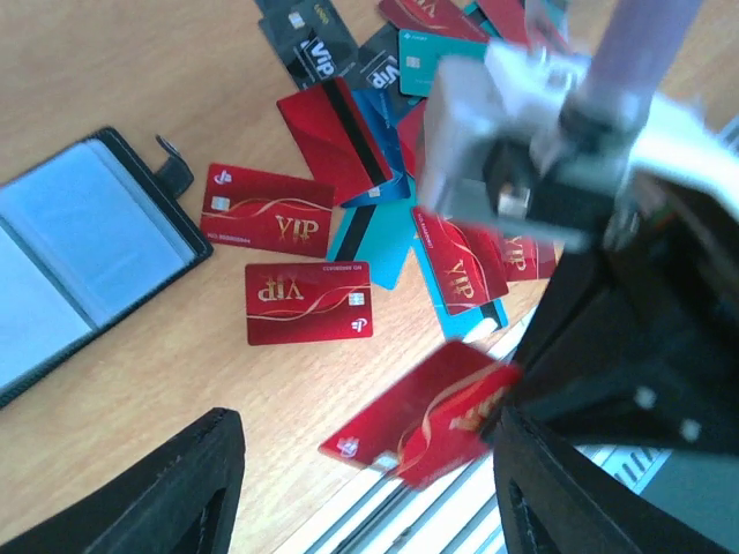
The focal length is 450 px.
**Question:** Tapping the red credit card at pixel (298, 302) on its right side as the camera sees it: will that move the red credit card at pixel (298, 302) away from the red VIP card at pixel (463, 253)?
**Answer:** yes

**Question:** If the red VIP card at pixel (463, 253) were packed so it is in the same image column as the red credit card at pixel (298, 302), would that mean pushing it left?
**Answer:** yes

